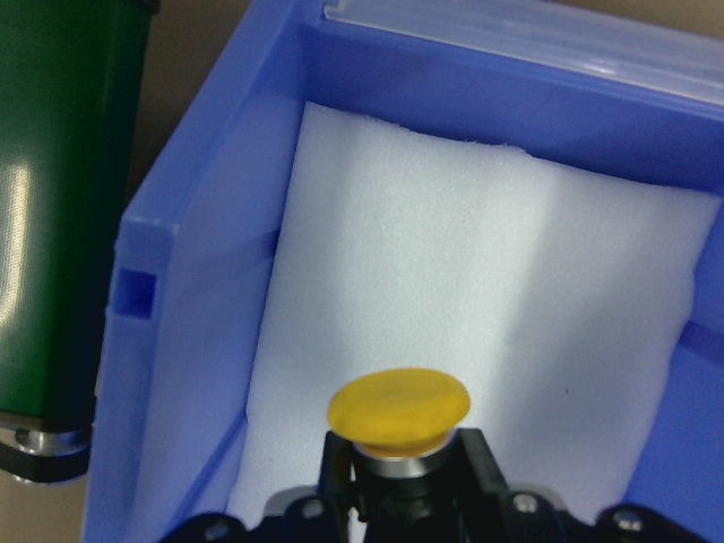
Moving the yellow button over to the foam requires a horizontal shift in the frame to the right.
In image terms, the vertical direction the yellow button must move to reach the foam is up.
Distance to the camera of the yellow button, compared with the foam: closer.
